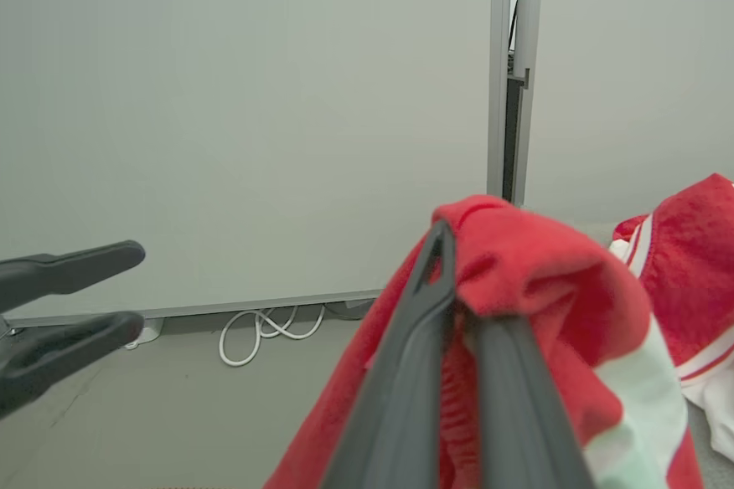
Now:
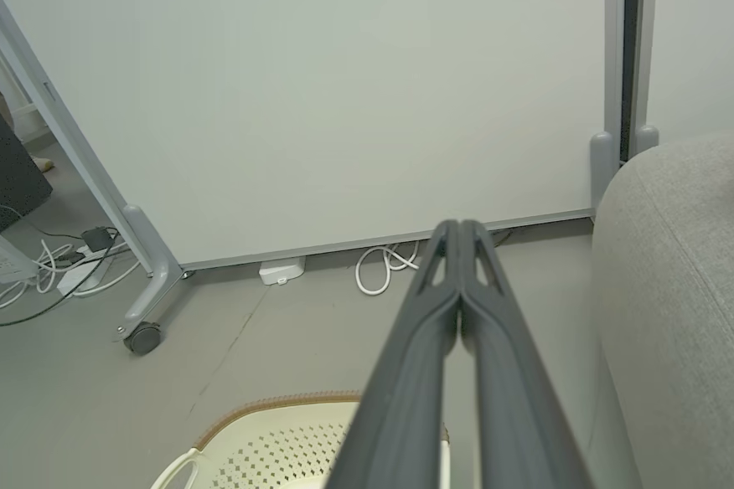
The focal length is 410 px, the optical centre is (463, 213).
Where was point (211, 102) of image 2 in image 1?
[67, 143]
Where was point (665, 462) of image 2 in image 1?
out of view
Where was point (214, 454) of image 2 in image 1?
out of view
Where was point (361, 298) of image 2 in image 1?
[222, 370]
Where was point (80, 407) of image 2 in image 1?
out of view
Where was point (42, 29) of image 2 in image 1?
out of view
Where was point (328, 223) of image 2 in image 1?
[194, 283]
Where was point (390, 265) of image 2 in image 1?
[261, 331]
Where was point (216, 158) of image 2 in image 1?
[65, 203]
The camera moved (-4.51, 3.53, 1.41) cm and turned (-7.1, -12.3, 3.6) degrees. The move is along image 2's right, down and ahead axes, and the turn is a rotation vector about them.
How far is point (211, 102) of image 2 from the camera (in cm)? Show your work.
In image 1: (67, 143)
Lens distortion: too large to triangulate
Estimated depth ≈ 71.1 cm
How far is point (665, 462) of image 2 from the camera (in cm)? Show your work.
In image 1: out of view, so can't triangulate
Estimated depth ≈ 29.2 cm
